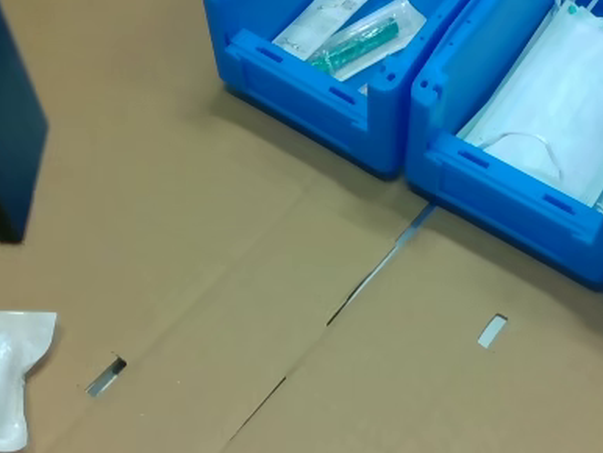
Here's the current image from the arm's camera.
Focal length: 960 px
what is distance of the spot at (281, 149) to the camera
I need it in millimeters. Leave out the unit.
673

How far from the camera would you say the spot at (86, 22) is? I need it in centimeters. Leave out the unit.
74.3

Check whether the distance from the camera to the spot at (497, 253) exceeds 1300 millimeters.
No.

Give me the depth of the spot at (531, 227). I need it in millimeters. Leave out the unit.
593

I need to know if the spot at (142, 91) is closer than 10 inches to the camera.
No.

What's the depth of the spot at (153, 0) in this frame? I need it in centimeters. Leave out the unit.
76.5

